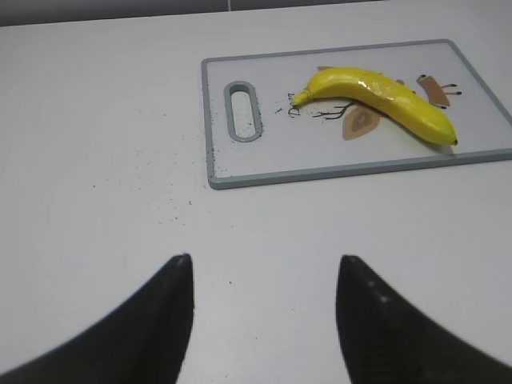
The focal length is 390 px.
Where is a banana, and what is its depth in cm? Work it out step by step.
Position in the image: (369, 87)
Edge pixels: (308, 82), (448, 119)
Size in pixels = sqrt((448 - 308)**2 + (119 - 82)**2) = 145 px
Actual size ~ 16.0 cm
Distance from the camera = focal length * actual size / size in pixels = 390 * 16.0 / 145 = 43.0 cm
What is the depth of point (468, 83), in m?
0.51
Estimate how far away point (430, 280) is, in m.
0.35
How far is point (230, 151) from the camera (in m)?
0.45
